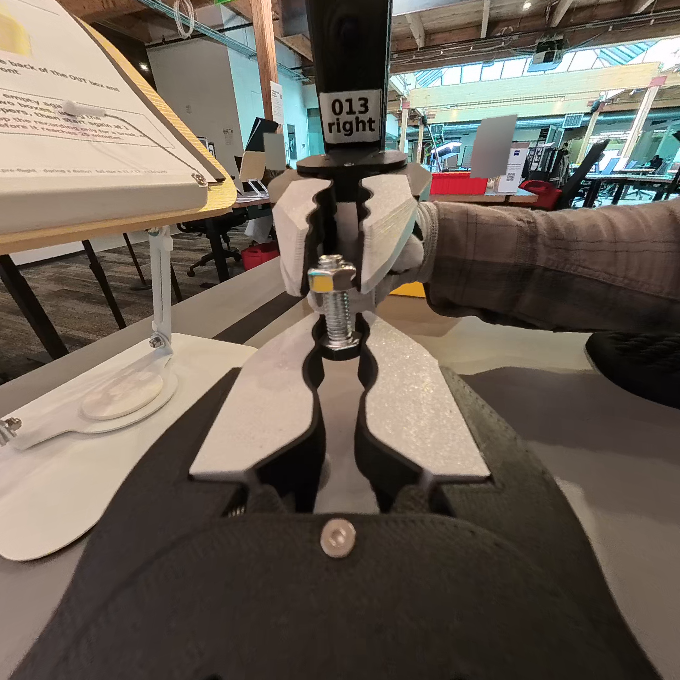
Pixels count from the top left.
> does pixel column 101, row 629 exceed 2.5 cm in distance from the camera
Yes
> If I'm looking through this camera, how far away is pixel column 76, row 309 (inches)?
89 in
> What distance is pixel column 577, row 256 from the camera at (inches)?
9 in
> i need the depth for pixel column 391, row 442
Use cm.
7 cm
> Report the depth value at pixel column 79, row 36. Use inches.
10 in
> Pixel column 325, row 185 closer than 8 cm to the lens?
No
